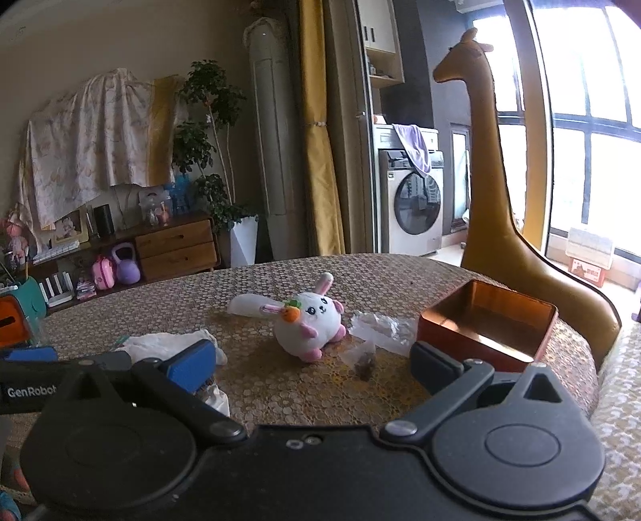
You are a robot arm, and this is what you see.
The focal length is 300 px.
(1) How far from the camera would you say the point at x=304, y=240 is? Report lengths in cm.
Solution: Looks like 203.0 cm.
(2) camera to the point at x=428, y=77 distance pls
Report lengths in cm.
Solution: The point at x=428, y=77 sits about 188.3 cm away.
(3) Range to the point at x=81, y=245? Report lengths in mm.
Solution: The point at x=81, y=245 sits about 1565 mm away.
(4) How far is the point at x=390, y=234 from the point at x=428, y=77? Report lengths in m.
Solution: Estimated: 1.348 m.
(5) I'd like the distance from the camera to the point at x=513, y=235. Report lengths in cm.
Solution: Approximately 80.4 cm.
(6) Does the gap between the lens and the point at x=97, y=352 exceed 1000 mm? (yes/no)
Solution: No
